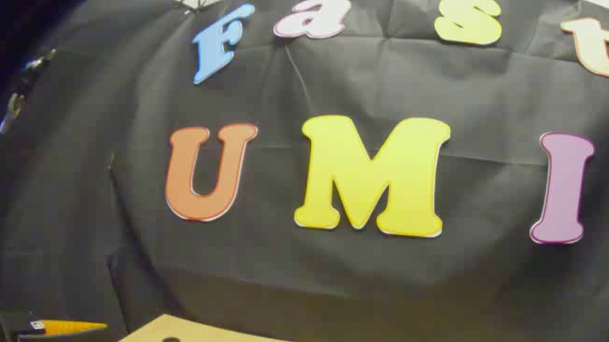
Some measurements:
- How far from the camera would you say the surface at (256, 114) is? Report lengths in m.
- Its depth is about 0.881 m.
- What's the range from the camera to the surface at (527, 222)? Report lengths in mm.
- Somewhere near 570 mm.
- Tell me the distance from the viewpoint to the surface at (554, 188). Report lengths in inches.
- 22.0 in or so.
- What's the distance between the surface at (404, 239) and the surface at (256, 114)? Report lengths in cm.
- Roughly 57.9 cm.
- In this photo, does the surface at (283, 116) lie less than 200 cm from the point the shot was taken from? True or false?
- true
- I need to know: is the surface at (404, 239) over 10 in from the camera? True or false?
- true
